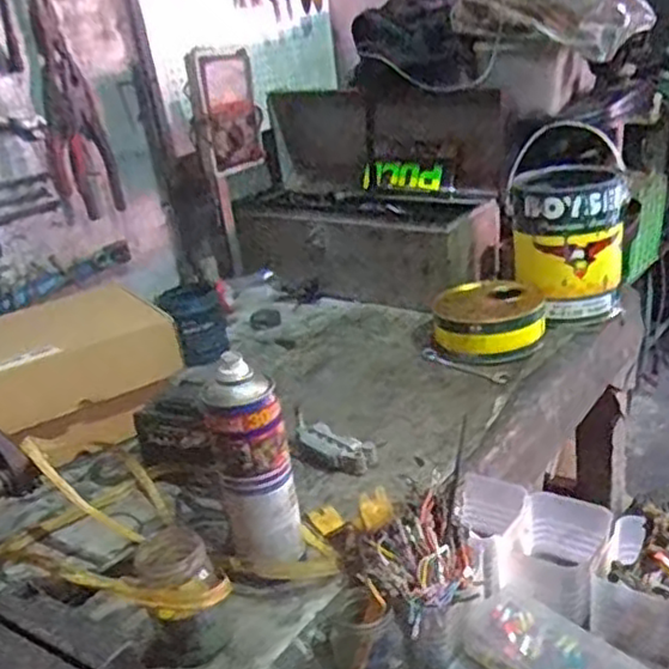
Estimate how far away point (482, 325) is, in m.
1.099
